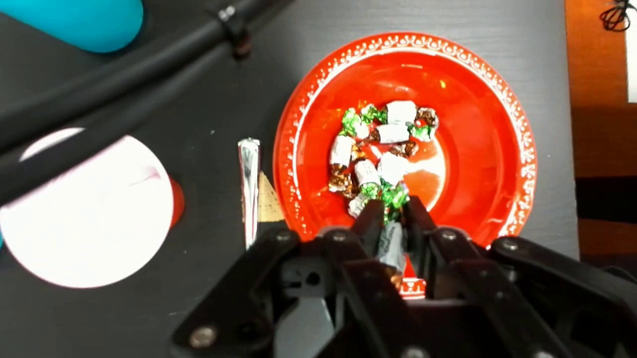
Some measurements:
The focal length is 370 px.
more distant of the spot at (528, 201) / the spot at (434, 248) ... the spot at (528, 201)
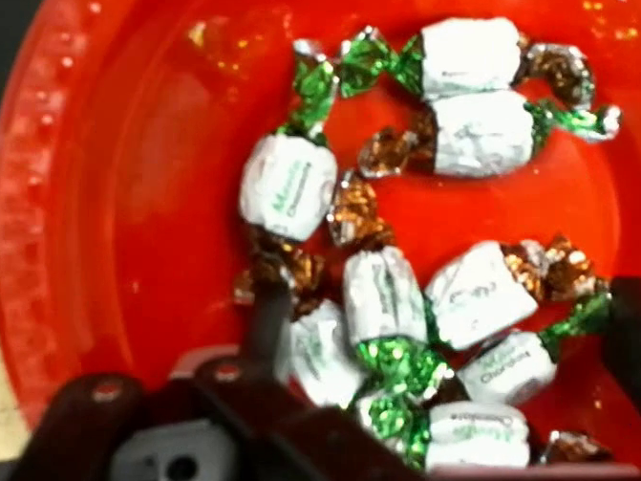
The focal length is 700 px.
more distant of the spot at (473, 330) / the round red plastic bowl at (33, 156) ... the spot at (473, 330)
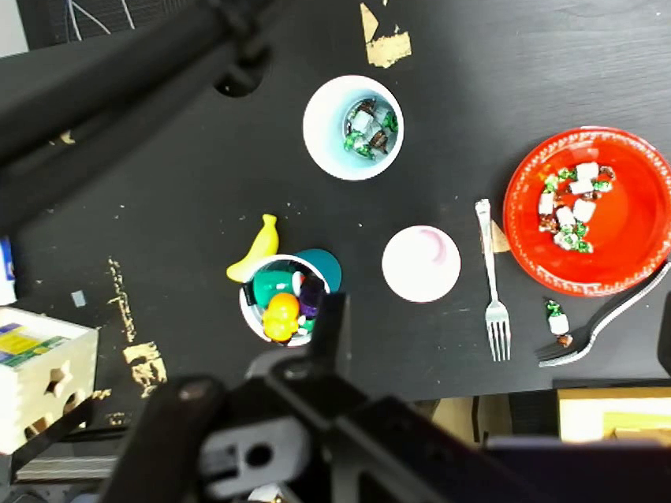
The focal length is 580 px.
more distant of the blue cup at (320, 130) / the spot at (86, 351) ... the spot at (86, 351)
